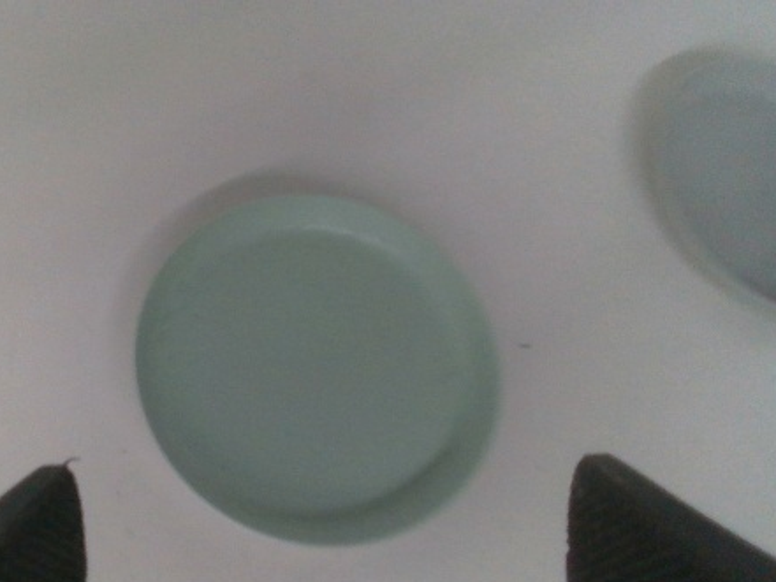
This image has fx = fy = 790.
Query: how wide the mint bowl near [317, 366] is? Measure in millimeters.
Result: roughly 183 mm
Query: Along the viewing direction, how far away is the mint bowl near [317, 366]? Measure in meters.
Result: roughly 0.411 m
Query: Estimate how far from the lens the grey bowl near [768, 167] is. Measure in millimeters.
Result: roughly 527 mm
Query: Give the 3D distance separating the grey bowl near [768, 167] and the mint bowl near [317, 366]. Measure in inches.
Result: roughly 13.5 in
